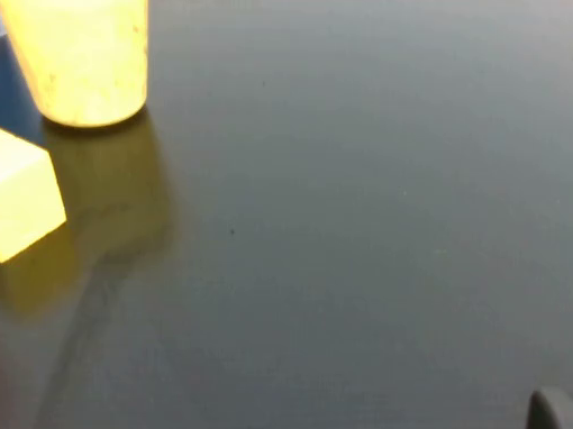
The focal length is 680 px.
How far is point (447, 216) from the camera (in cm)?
32.7
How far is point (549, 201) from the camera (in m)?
0.34
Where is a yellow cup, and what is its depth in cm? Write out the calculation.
Position in the image: (78, 43)
Endpoints: (12, 49), (147, 49)
Span in pixels = 147 - 12 = 135 px
Actual span ≈ 6.9 cm
Distance = focal length × actual span / span in pixels = 680 × 6.9 / 135 = 34.8 cm
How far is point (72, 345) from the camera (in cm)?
25.6
